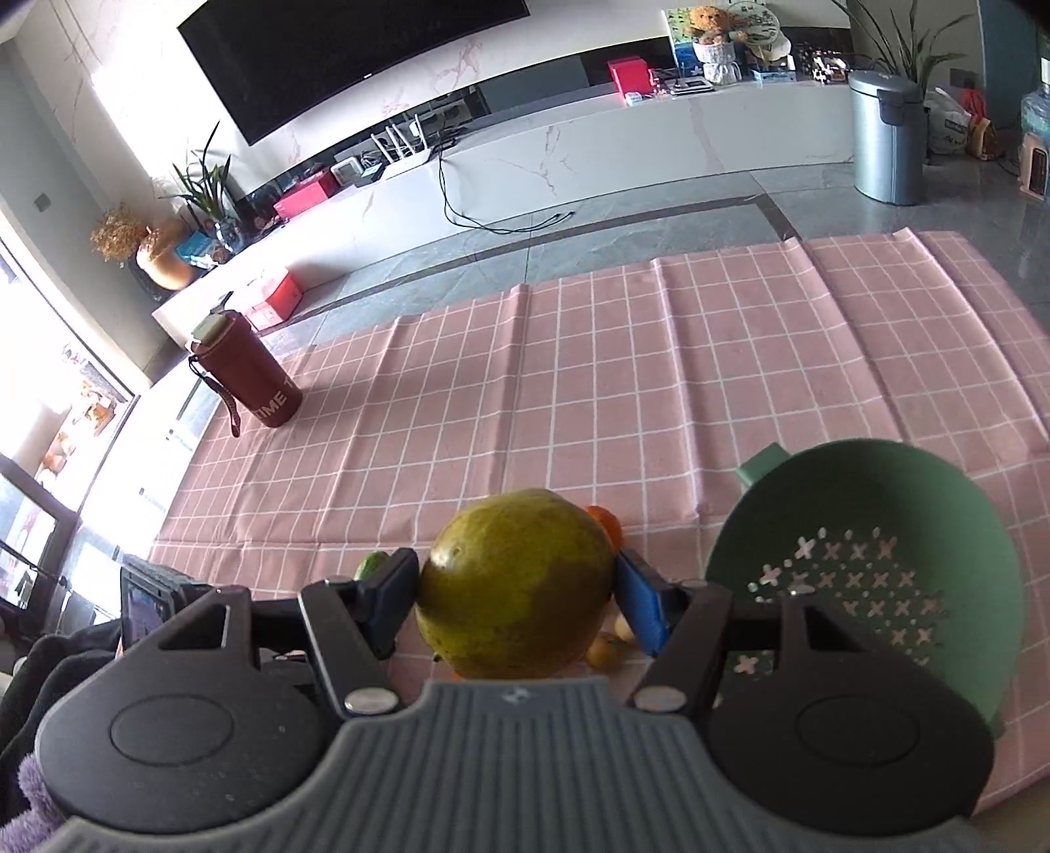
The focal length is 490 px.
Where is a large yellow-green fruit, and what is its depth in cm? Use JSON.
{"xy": [516, 581], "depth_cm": 11.9}
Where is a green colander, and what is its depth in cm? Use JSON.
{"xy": [873, 525], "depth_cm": 25.9}
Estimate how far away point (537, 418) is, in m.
0.442
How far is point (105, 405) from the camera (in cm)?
223.5
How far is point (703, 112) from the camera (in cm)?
122.8
